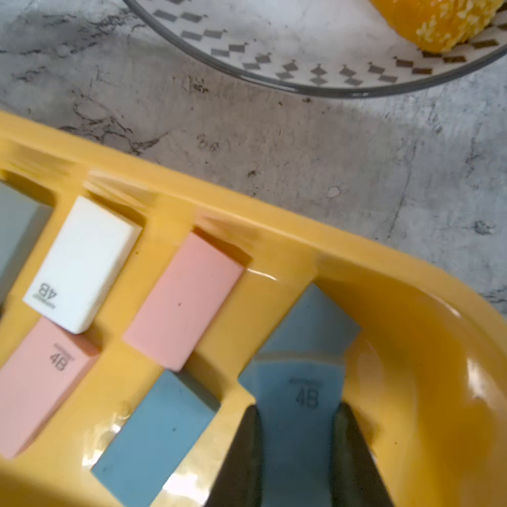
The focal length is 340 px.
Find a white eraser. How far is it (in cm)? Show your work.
Pixel: (94, 241)
Edges: (52, 320), (110, 211)
Apparent size = √((110 - 52)² + (320 - 211)²) = 123 px
Real size ≈ 4.5 cm
Depth = focal length × real size / apparent size = 340 × 4.5 / 123 = 12.4 cm
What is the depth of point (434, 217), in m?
0.148
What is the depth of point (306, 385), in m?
0.090
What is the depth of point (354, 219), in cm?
14.8
